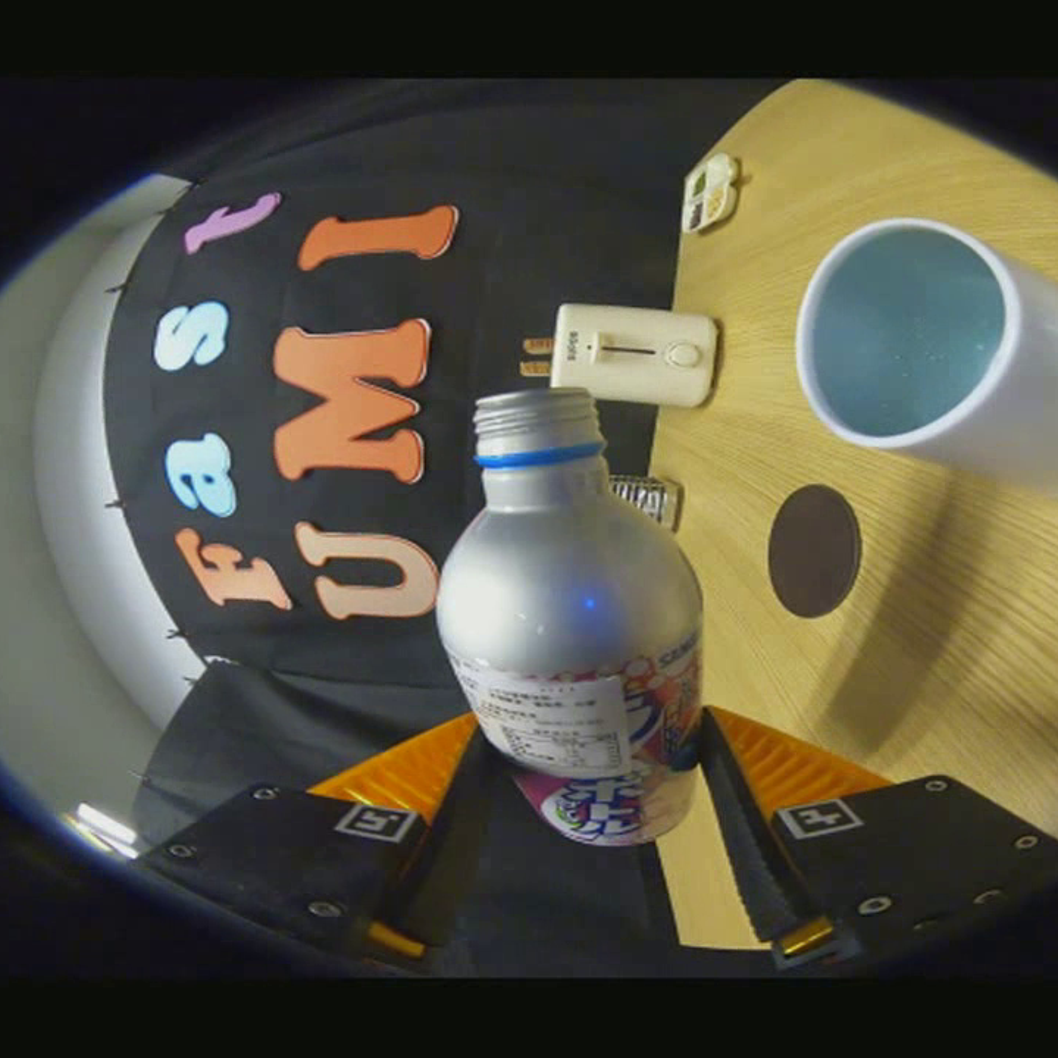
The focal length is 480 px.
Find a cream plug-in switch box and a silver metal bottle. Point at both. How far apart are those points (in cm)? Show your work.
Cream plug-in switch box: at (641, 354), depth ≈ 41.0 cm
Silver metal bottle: at (566, 588), depth ≈ 9.6 cm
Offset in the image plane ≈ 22.3 cm
Depth offset = 41.0 - 9.6 = 31.4 cm
Distance = √(offset in the image plane² + depth offset²) = √(22.3² + 31.4²) = 38.5 cm
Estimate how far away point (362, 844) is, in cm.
6.4
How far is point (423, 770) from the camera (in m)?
0.103
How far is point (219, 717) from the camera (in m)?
1.108
